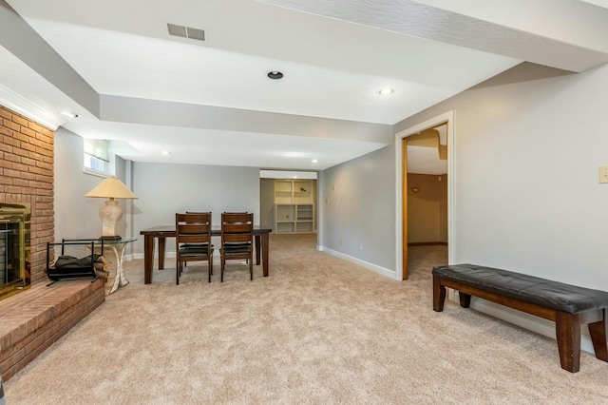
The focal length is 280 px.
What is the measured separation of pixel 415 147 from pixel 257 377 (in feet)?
13.9

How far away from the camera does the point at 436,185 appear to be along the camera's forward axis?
25.3 feet

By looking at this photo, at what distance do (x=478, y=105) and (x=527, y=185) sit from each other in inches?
35.1

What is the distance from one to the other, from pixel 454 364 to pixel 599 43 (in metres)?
2.16

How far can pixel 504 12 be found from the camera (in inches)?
57.6

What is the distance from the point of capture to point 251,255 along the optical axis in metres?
3.80

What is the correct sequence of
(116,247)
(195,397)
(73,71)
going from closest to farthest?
(195,397) → (73,71) → (116,247)

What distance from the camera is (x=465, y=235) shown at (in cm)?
279

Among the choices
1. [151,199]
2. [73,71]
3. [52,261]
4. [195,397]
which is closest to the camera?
[195,397]

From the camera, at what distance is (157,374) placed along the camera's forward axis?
5.49 feet

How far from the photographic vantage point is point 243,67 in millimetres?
2258

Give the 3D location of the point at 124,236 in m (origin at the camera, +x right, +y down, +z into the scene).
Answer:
(-3.37, 0.63, 5.27)

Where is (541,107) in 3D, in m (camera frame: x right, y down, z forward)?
(1.84, -0.73, 2.18)

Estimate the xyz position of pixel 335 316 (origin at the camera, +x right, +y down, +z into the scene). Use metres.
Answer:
(0.29, 1.04, 2.56)

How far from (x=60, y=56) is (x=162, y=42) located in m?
0.88

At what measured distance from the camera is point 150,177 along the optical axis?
220 inches

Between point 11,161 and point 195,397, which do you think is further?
point 11,161

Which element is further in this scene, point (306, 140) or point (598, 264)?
point (306, 140)

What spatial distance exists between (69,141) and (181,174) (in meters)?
2.48

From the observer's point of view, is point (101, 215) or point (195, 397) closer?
point (195, 397)

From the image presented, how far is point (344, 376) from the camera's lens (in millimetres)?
1650

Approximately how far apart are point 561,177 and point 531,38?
107cm

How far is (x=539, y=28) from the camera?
1.54m
